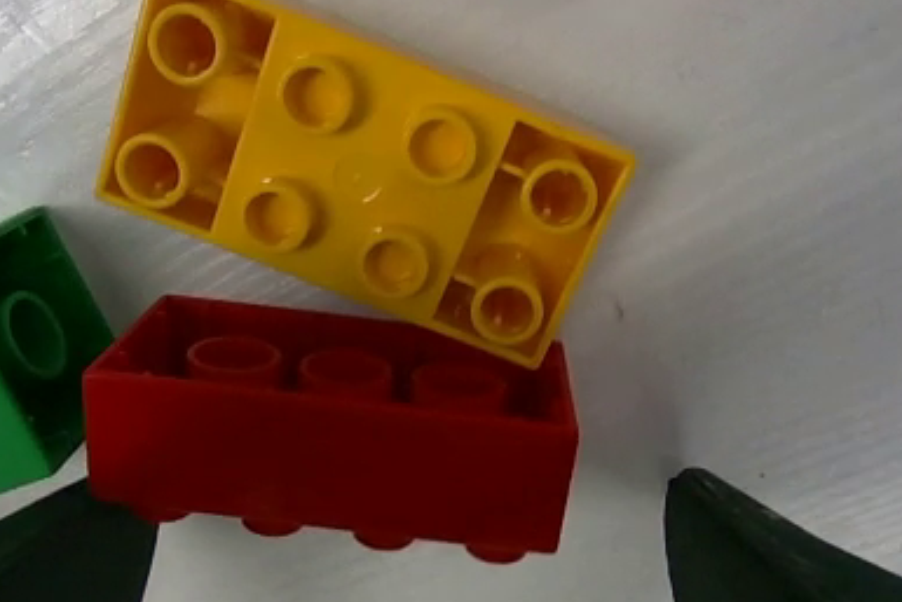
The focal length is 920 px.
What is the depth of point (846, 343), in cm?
13.9
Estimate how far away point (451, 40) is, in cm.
12.4
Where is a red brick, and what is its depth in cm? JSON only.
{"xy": [333, 422], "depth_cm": 11.5}
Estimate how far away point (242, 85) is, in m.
0.115
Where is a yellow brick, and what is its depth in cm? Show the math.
Position in the image: (366, 155)
Endpoints: (127, 75), (588, 260)
Apparent size = √((588 - 127)² + (260 - 75)²) = 497 px
Real size ≈ 6.1 cm
Depth = focal length · real size / apparent size = 920 · 6.1 / 497 = 11.3 cm
